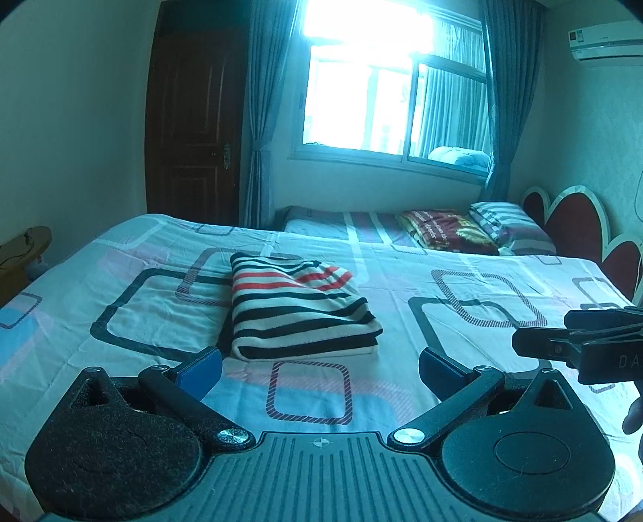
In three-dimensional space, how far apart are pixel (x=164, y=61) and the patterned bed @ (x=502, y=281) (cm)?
approx. 252.9 centimetres
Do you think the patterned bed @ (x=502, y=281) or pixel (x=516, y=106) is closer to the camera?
the patterned bed @ (x=502, y=281)
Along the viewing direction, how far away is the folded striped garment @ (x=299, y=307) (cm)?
approx. 44.8 centimetres
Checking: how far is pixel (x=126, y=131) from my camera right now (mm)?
approx. 1639 millimetres
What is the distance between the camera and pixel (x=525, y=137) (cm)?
approx. 185.4 centimetres
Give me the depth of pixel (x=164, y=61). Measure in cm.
approx. 157.5 centimetres
